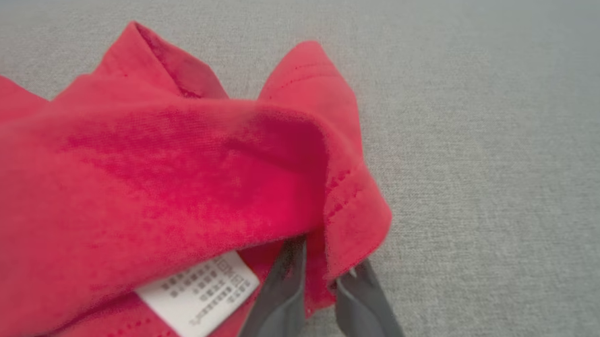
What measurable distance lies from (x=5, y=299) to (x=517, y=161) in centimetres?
19.3

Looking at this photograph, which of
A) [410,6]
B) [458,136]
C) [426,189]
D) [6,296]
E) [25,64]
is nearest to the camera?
[6,296]

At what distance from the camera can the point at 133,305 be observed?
76 millimetres

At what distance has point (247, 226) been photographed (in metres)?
0.084

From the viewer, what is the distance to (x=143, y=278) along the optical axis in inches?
2.96

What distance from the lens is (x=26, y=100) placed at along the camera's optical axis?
0.192 meters

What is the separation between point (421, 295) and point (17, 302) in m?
0.118

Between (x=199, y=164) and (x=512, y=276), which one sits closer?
(x=199, y=164)

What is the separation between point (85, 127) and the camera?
8.5cm

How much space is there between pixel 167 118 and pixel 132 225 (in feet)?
0.088

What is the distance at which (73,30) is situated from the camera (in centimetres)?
27.4

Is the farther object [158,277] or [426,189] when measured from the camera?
[426,189]

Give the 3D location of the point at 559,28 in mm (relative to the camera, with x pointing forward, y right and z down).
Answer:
(251, 196, -107)

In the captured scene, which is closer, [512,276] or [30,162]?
[30,162]

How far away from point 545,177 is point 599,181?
1.02 inches

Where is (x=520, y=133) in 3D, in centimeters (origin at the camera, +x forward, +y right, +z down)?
(16.9, 11.4, -1.8)

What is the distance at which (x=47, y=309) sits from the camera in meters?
0.071

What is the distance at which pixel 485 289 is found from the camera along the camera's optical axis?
0.381 ft

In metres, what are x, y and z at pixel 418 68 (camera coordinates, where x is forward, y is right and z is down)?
(0.211, 0.073, -0.061)

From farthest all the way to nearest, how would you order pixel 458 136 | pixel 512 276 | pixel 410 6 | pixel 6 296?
pixel 410 6 > pixel 458 136 > pixel 512 276 > pixel 6 296

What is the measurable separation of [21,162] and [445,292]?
0.442 feet

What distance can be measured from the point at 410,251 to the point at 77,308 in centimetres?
10.8

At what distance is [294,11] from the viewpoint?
27.6cm
